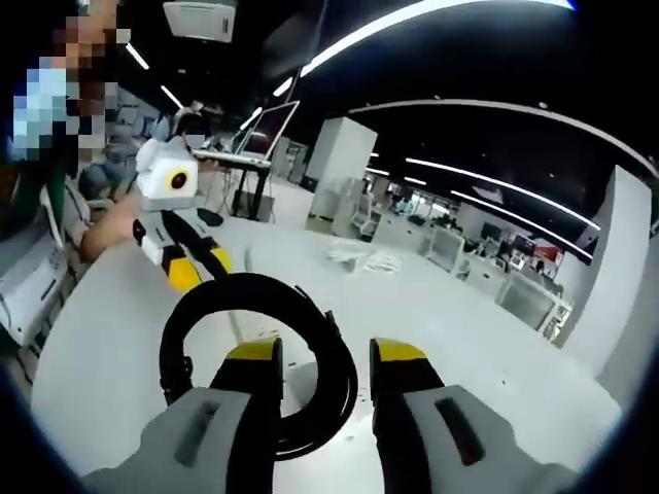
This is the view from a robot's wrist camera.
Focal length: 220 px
Q: does point (206, 397) sit further than 0.09 feet away from the lens
Write 1 for yes and 0 for no.
A: 1
Q: Camera distance of point (292, 273)? Give it in feet.
A: 1.4 feet.
Q: What's the 3D distance point (396, 190) to point (389, 223)? Give it in feet.
A: 8.9 feet.
Q: How much farther off is point (396, 190) than point (389, 223)? Give it in feet.
A: 7.6 feet.
Q: Which of these is closer to the viewer: point (230, 188) or point (172, 152)?
A: Point (172, 152).
